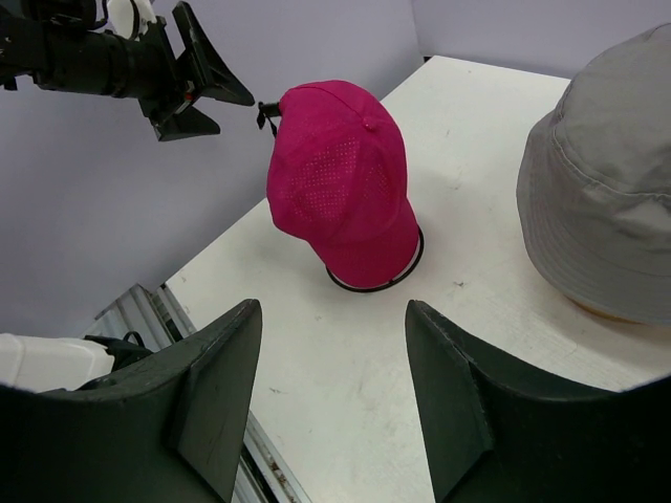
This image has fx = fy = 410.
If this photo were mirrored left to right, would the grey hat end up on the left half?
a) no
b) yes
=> b) yes
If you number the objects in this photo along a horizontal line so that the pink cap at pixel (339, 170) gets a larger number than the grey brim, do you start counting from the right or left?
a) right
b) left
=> a) right
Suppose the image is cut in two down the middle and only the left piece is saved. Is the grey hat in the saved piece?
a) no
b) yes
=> a) no
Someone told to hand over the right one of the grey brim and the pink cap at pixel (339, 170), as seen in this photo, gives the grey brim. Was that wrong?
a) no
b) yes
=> a) no
